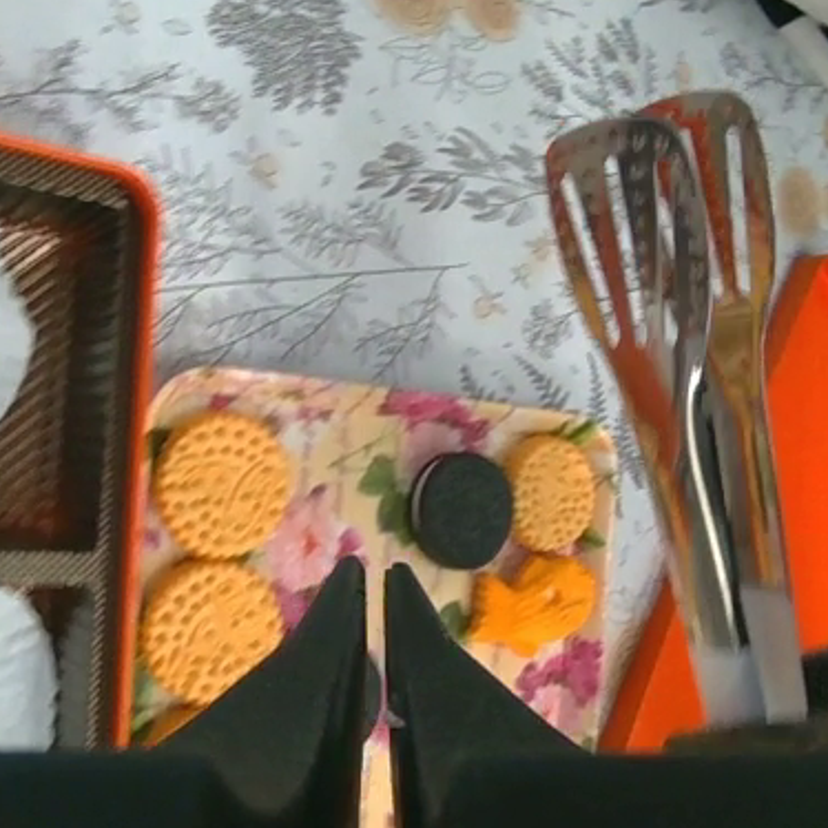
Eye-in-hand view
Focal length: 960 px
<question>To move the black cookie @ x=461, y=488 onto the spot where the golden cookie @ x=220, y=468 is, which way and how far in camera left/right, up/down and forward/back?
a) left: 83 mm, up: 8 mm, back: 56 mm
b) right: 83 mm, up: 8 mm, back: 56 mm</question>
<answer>a</answer>
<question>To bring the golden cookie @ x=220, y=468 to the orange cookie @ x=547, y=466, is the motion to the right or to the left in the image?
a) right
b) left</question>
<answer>a</answer>
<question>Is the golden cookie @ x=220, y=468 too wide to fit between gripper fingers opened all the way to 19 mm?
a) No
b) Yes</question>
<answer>b</answer>
